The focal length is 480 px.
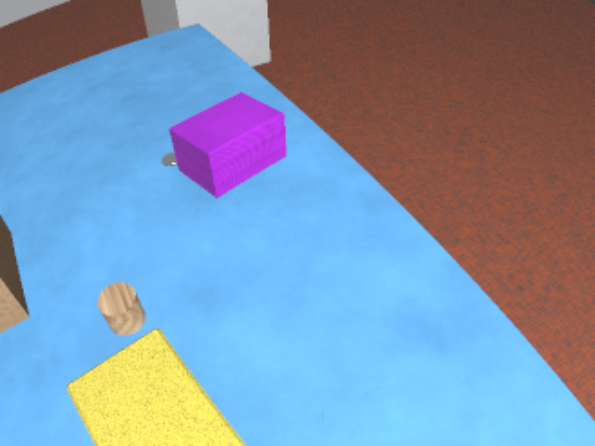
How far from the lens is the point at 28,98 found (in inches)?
20.56

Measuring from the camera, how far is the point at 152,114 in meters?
0.460

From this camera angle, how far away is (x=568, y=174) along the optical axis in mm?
1707

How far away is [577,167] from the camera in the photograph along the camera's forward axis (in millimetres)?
1745

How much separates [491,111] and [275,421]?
2094 millimetres

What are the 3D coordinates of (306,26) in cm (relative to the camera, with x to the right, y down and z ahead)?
(5.0, -120.0, 272.5)

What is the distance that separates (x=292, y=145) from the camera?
0.409m

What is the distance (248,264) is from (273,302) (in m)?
0.036

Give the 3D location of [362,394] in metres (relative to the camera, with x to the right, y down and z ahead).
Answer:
(0.036, 0.093, 0.245)

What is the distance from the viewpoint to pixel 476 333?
0.888ft

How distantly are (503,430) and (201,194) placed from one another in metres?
0.271

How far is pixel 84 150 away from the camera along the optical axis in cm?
42.3

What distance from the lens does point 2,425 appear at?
0.230 m
